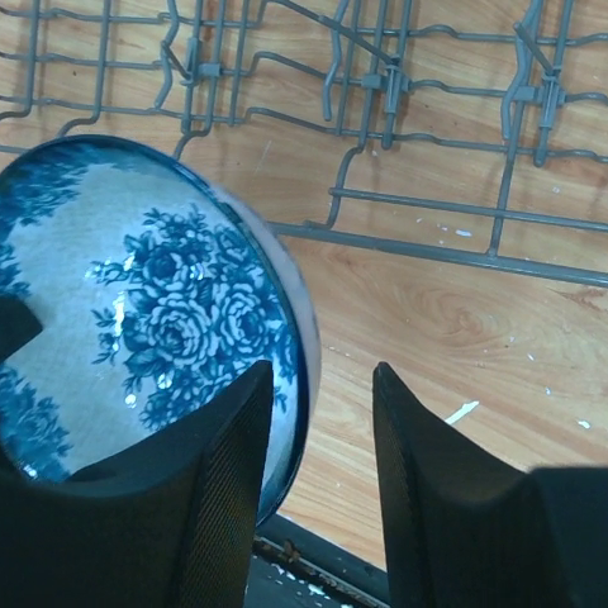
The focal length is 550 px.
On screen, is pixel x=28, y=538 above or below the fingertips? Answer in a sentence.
In the photo, pixel x=28, y=538 is below the fingertips.
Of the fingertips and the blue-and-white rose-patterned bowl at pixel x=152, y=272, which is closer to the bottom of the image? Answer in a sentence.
The fingertips are nearer the bottom of the image than the blue-and-white rose-patterned bowl at pixel x=152, y=272.
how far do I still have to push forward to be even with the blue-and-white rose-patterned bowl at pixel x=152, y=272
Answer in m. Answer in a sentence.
Looking down the gripper's axis, the fingertips are behind the blue-and-white rose-patterned bowl at pixel x=152, y=272 by 0.047 metres.
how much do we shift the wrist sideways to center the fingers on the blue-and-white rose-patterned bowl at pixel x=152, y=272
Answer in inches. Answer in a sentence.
Measured left/right from the fingertips, the blue-and-white rose-patterned bowl at pixel x=152, y=272 sits 2.4 inches left.
